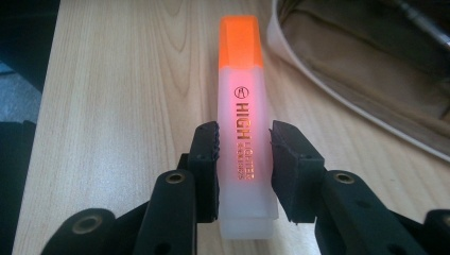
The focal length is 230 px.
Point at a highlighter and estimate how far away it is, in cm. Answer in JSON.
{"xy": [241, 68], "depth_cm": 11.0}
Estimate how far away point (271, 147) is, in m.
0.092
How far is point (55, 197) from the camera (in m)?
0.127
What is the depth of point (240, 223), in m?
0.084
